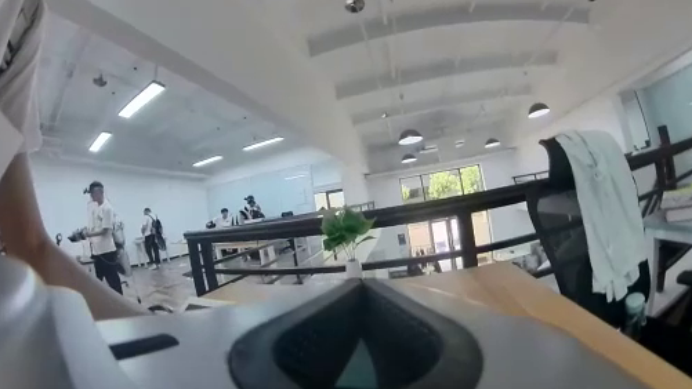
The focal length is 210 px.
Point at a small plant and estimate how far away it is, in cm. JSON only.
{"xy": [346, 226], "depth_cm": 56.7}
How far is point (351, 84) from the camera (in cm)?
450.6
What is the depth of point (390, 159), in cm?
637.6
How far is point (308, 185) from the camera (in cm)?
537.6
